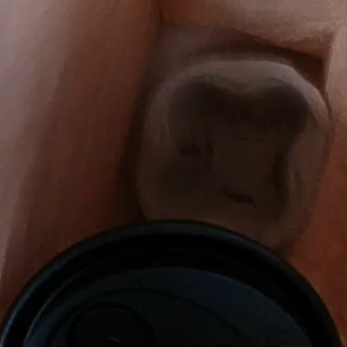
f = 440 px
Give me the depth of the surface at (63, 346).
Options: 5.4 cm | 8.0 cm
8.0 cm
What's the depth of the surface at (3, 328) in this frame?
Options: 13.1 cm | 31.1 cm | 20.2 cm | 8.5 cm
8.5 cm
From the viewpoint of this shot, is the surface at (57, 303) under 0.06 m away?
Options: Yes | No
No
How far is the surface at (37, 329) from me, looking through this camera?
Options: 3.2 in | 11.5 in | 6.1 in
3.2 in
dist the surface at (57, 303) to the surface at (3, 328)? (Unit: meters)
0.015 m
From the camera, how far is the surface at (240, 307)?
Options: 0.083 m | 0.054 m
0.083 m
